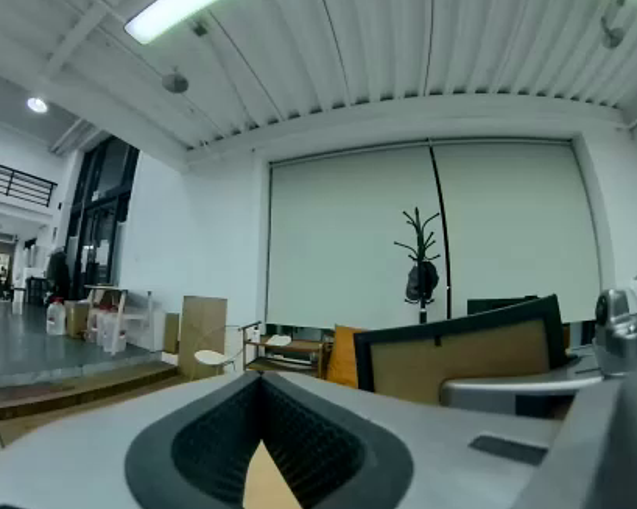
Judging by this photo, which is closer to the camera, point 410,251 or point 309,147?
point 410,251

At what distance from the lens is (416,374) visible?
16.6 centimetres

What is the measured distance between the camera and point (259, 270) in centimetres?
235.8

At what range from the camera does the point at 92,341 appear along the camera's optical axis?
6.571 ft

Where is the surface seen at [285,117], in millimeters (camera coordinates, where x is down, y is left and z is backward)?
(-1512, 304, -2378)

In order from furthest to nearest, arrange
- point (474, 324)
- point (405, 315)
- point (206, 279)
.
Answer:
point (206, 279), point (405, 315), point (474, 324)

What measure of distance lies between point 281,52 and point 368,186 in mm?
1488

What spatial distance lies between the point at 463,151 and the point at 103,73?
3.544 meters

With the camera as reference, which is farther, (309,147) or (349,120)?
(309,147)

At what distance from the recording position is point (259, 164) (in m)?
2.539

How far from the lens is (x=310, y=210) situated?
252.7 cm

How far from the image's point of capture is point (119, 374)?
156.9 centimetres

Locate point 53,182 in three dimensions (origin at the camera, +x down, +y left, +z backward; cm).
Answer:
(-207.7, 699.5, -372.2)

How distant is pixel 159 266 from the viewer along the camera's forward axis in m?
2.615

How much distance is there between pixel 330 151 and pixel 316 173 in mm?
300

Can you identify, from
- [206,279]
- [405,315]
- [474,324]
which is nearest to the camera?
[474,324]

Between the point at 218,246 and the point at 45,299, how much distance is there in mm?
5343

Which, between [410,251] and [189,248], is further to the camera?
[189,248]

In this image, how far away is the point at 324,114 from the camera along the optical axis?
7.617 ft

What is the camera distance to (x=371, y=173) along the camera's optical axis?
2.465 metres

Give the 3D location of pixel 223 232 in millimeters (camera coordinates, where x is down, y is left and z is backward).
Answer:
(-251, 1055, -2482)

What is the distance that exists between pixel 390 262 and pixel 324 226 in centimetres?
73.8

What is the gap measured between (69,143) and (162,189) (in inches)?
191.08
